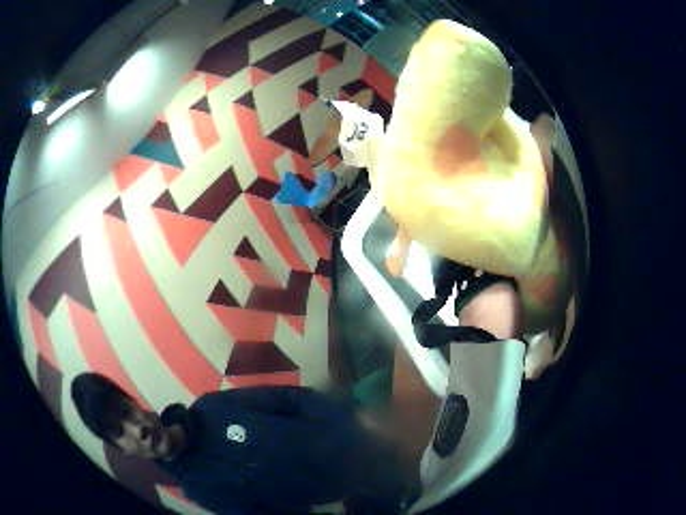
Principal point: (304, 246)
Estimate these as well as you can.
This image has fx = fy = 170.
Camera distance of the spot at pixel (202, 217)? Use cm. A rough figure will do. ~136 cm
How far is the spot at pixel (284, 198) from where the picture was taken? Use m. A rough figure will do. ~1.74 m
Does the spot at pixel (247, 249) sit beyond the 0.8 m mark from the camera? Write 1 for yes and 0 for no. 1
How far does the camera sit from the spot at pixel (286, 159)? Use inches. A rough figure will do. ~79 in
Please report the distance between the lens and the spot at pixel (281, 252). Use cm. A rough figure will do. ~178 cm
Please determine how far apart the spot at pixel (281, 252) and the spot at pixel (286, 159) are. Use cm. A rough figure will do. ~122 cm
